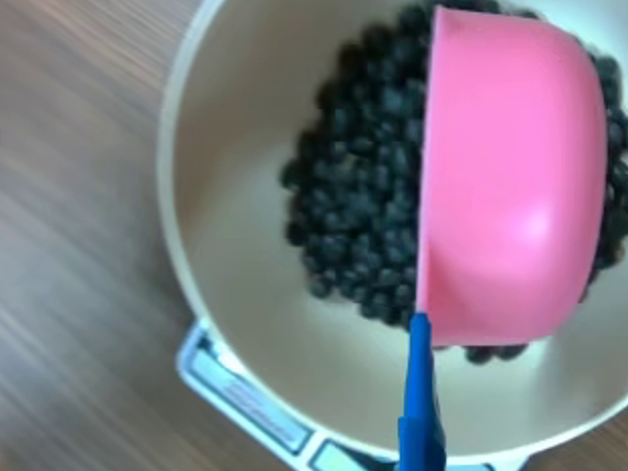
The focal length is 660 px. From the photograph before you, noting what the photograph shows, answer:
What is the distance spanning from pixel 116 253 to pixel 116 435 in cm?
9.3

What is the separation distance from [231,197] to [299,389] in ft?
0.232

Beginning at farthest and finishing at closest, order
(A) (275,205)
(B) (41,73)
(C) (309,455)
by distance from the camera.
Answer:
(B) (41,73) → (C) (309,455) → (A) (275,205)

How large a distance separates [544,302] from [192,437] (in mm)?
235

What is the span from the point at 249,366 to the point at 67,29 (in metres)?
0.227

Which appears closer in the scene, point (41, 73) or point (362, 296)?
point (362, 296)

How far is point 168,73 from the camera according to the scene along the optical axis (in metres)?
0.332

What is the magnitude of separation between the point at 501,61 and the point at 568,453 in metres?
0.192

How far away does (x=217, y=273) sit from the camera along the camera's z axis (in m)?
0.220

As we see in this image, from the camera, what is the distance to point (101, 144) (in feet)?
1.137

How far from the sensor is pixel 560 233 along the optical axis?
14.2 cm

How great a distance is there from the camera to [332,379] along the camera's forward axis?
218mm

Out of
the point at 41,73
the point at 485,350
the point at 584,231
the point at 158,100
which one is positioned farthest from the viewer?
the point at 41,73

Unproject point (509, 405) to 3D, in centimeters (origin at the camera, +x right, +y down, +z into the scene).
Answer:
(6.4, 5.5, 20.3)

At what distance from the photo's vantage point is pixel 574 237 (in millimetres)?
143

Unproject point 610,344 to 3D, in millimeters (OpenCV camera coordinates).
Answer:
(94, 34, 193)

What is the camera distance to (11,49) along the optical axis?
0.365 m

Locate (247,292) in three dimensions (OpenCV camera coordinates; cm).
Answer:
(-2.1, 1.9, 22.7)

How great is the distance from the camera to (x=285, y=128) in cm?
25.1

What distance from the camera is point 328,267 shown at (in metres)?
0.253

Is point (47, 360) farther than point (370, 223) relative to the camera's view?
Yes

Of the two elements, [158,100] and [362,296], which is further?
[158,100]

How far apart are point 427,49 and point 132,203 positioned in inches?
6.89
